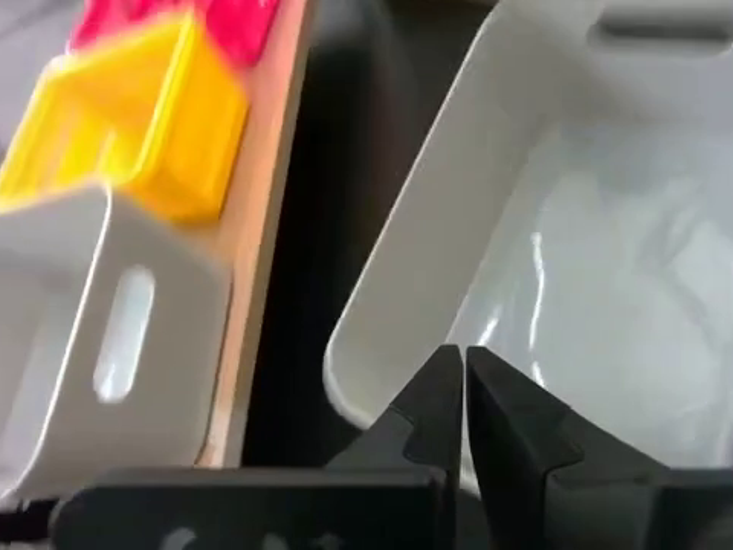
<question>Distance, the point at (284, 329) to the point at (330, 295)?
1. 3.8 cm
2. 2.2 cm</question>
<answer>1</answer>
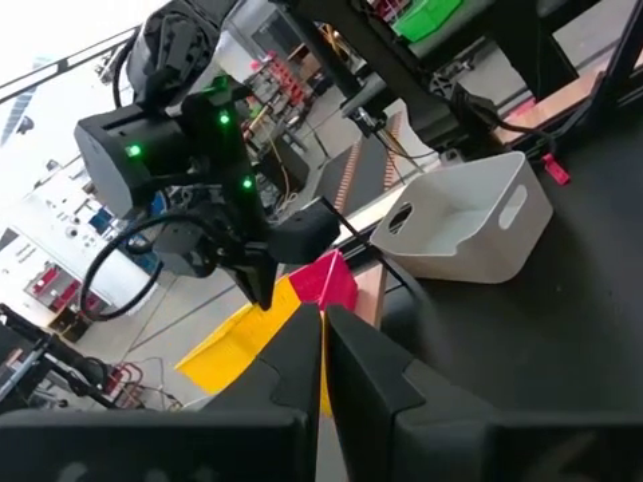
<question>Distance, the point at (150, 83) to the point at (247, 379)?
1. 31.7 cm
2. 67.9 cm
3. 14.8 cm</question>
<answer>1</answer>
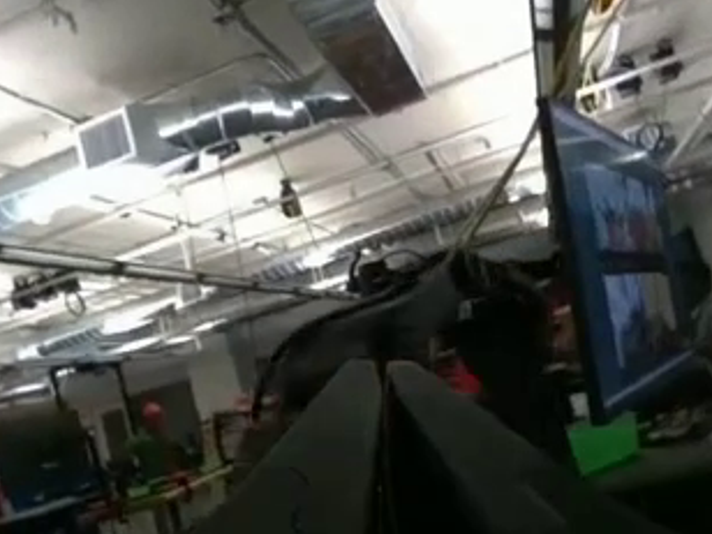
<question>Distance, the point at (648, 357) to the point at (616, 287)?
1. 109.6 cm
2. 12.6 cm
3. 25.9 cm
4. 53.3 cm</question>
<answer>2</answer>
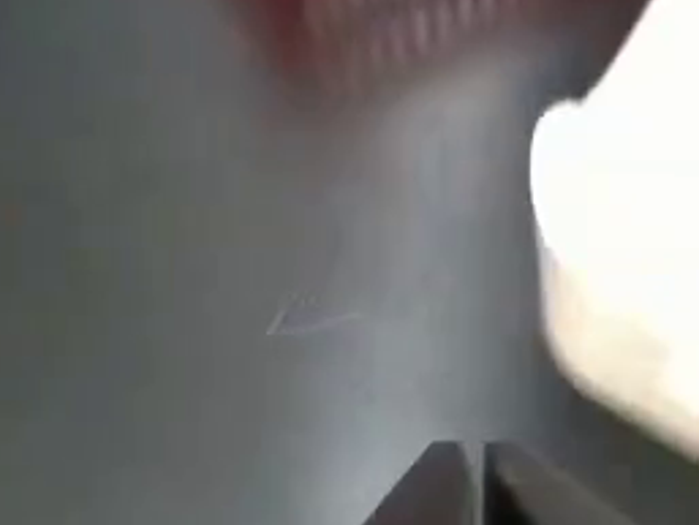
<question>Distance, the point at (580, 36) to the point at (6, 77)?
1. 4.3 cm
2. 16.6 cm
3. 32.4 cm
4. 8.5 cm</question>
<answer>2</answer>
